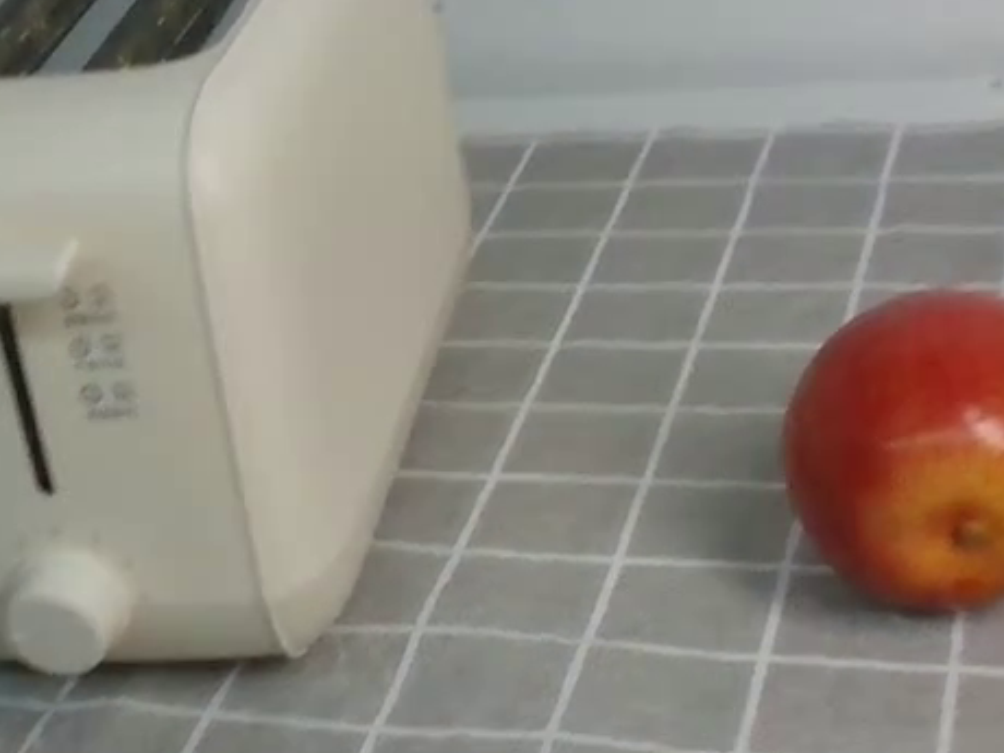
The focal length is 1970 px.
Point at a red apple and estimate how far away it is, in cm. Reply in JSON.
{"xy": [943, 417], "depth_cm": 48.9}
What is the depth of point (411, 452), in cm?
64.1
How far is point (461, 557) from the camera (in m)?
0.59
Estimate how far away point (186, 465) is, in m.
0.50
